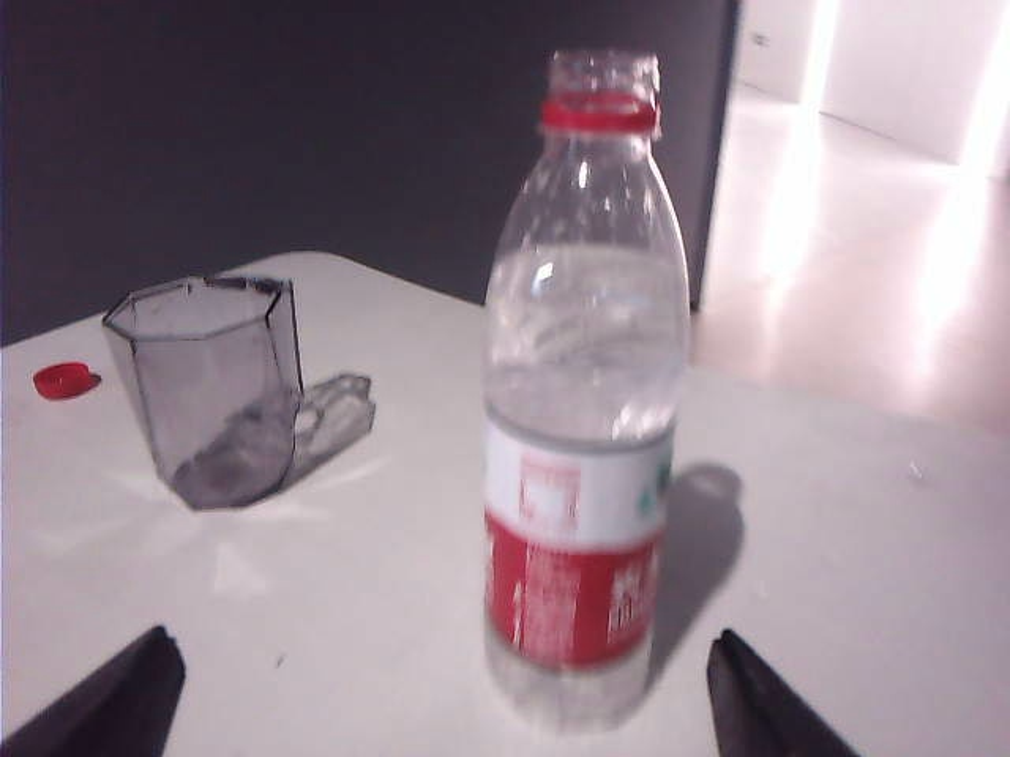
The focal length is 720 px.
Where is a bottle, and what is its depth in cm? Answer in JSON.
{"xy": [587, 290], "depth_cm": 19.4}
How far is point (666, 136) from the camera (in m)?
2.091
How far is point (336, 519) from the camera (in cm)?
37.4
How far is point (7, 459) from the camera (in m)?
0.419
